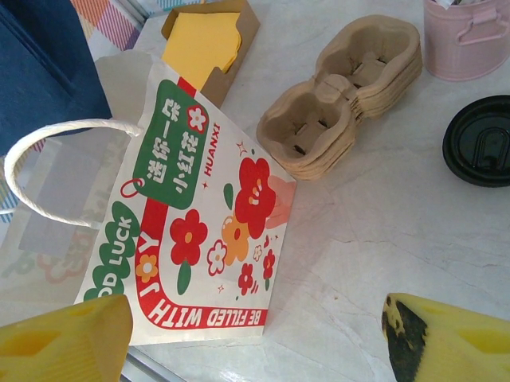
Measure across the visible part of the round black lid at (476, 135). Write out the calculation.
Physical span: about 8.7 cm
Endpoints: (476, 100), (476, 185)
Span in the image = 185 - 100 = 85 px
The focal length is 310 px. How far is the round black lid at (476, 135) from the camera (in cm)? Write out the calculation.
Distance from the camera = focal length * physical span / span in the image = 310 * 8.7 / 85 = 31.7 cm
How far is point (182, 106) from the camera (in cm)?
25.5
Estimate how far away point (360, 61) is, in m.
0.412
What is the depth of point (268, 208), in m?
0.375
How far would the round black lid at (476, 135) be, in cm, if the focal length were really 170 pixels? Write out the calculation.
Distance from the camera = focal length * physical span / span in the image = 170 * 8.7 / 85 = 17.4 cm
